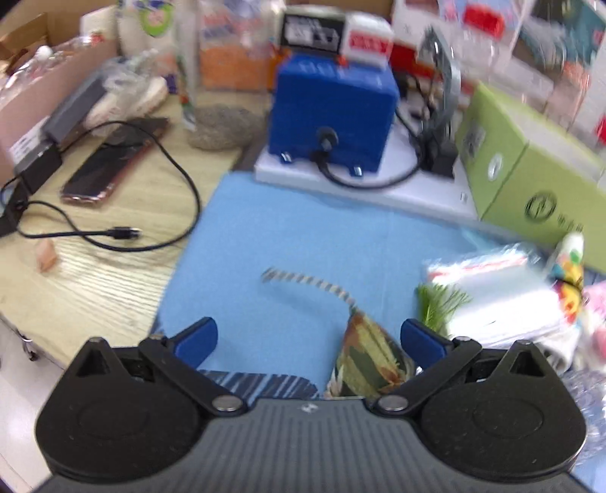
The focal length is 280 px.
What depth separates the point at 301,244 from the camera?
203 millimetres

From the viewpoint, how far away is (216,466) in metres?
0.038

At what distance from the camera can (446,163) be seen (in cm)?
24.4

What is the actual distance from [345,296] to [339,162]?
11.9 cm

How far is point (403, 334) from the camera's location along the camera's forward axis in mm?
133

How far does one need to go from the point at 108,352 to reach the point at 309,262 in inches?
5.62

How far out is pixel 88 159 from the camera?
0.778ft

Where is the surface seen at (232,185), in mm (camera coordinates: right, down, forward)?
(-69, -58, 232)

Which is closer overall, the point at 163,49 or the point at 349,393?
the point at 349,393

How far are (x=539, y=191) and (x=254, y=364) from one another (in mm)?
259

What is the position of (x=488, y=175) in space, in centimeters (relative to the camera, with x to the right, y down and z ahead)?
(16.3, -7.1, 21.7)

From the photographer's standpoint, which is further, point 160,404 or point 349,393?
point 349,393

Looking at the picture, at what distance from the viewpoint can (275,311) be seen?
0.171 m

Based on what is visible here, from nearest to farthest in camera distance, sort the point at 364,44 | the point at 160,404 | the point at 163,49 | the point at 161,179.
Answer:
the point at 160,404 < the point at 364,44 < the point at 161,179 < the point at 163,49

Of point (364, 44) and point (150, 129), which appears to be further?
point (150, 129)

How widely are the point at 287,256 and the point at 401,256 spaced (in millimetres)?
86

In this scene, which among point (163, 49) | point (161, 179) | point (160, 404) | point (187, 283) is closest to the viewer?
point (160, 404)

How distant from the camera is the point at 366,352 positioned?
14.1 centimetres

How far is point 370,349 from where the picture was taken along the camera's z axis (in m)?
0.142

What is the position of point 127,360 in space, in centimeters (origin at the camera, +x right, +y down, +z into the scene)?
(-6.3, 3.7, 7.6)

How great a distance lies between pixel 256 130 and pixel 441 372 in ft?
0.932

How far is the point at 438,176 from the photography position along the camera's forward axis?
256mm

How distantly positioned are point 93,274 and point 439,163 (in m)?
0.322
